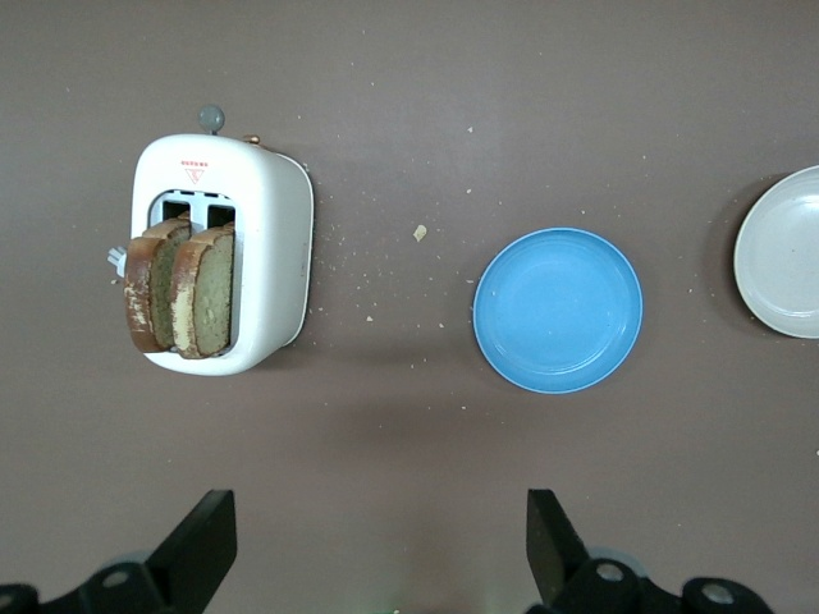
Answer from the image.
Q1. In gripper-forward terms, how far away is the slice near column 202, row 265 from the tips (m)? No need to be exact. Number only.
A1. 0.23

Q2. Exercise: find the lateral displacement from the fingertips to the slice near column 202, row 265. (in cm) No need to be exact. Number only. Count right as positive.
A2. -16

